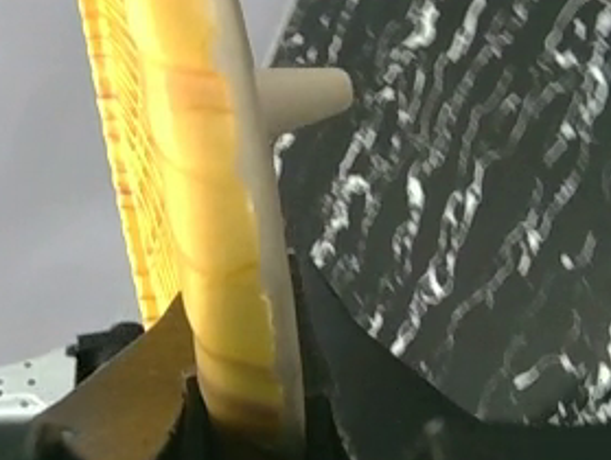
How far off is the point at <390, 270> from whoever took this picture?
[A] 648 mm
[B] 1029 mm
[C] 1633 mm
A
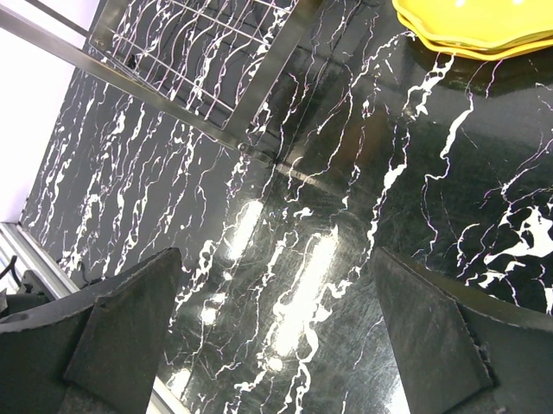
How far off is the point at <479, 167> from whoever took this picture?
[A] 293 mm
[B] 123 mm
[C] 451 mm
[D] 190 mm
A
